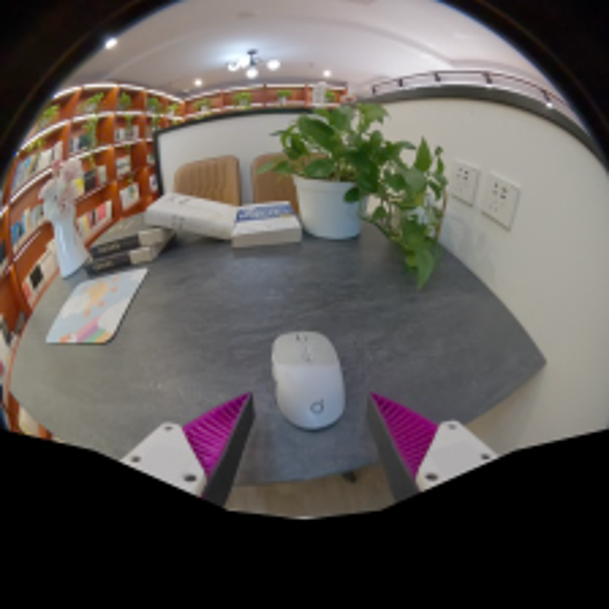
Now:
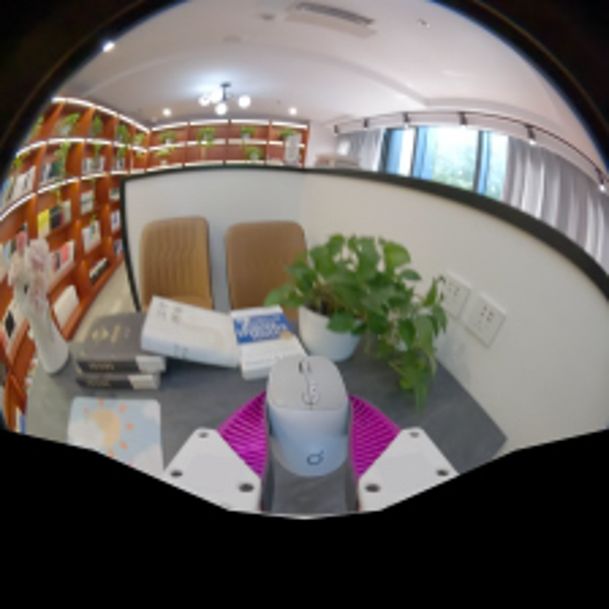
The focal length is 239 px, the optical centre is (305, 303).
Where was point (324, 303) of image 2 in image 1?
[316, 170]
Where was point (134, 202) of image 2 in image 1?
[167, 151]
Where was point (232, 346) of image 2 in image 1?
[229, 221]
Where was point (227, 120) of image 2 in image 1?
[261, 85]
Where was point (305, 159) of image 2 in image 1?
hidden
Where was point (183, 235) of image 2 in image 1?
[214, 172]
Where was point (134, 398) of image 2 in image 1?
[129, 270]
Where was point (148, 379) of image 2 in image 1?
[145, 251]
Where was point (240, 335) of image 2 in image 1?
[240, 217]
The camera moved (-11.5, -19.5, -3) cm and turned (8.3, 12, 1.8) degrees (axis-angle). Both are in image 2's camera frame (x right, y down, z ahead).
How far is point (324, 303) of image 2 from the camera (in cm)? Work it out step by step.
Same point in image 1: (316, 170)
Lens distortion: too large to triangulate
Estimated depth ≈ 49.0 cm
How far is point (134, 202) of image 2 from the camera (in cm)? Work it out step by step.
Same point in image 1: (167, 151)
Lens distortion: too large to triangulate
Estimated depth ≈ 101.0 cm
